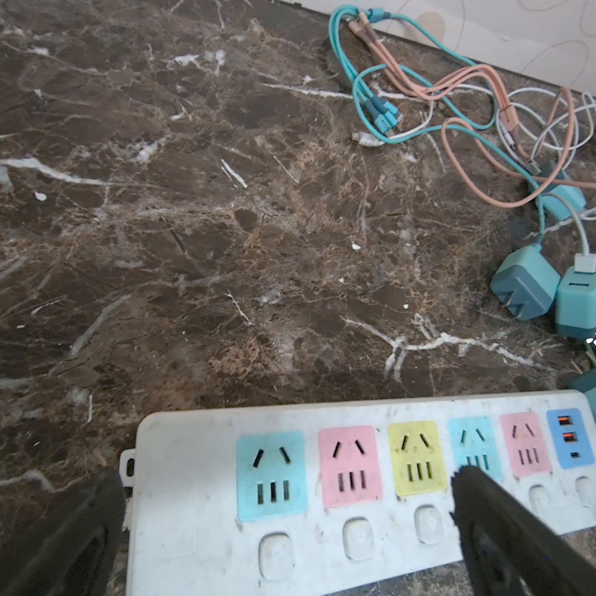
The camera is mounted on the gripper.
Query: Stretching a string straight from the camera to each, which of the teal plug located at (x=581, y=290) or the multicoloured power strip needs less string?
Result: the multicoloured power strip
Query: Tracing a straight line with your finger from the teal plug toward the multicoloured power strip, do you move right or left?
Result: left
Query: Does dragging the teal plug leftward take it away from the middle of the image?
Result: no
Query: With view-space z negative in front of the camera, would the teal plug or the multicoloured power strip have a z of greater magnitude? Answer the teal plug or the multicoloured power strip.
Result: the teal plug
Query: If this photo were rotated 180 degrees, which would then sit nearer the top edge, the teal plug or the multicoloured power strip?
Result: the multicoloured power strip
